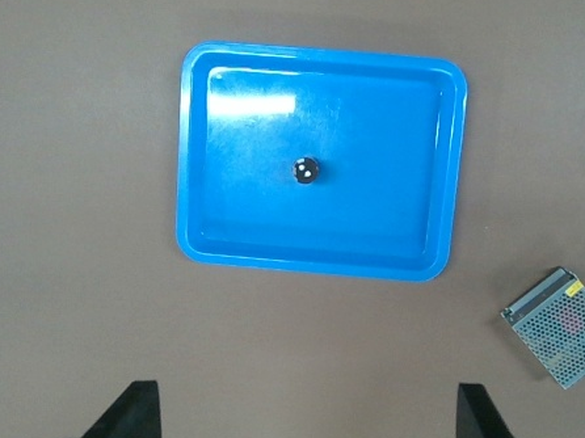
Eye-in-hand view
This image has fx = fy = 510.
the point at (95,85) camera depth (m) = 0.65
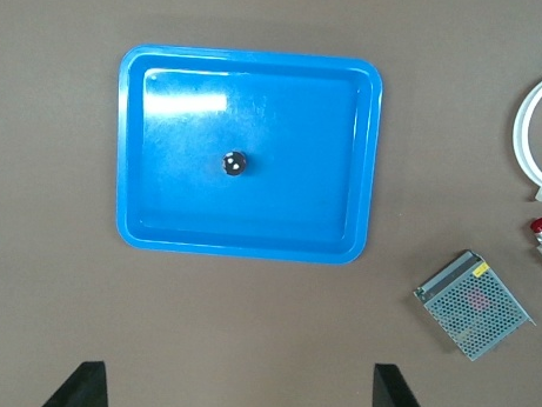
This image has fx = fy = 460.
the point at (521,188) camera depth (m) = 0.62
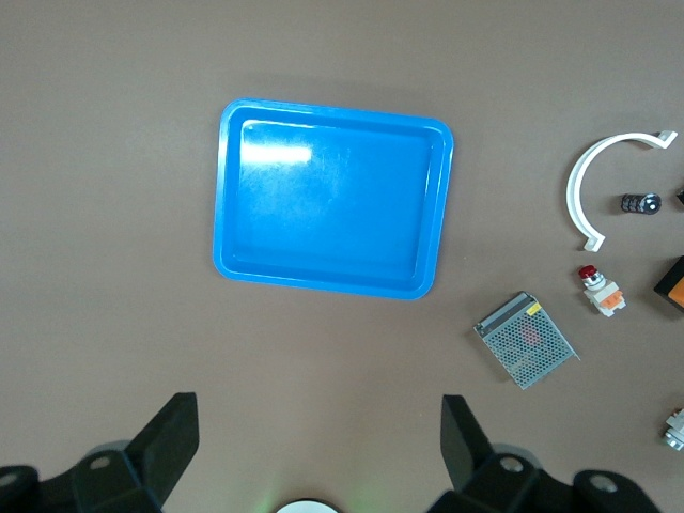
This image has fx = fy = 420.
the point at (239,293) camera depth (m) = 0.66
